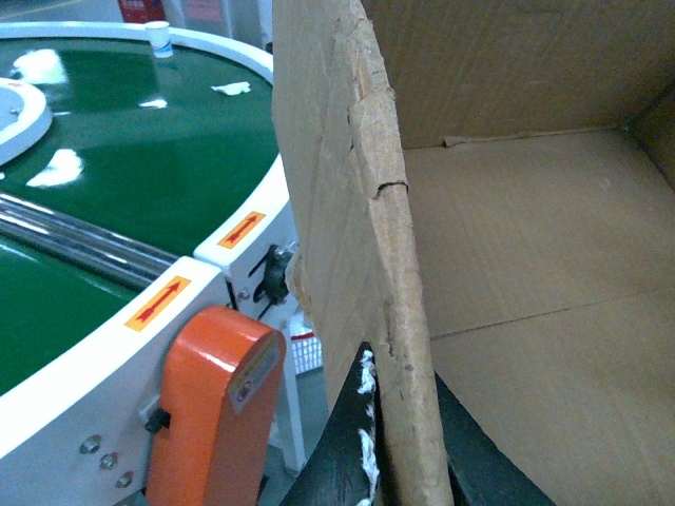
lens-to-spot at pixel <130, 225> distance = 652 millimetres
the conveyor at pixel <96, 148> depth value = 858 millimetres
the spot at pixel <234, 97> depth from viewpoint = 1034 millimetres
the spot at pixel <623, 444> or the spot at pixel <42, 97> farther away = The spot at pixel <42, 97>
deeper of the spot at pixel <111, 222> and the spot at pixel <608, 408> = The spot at pixel <111, 222>
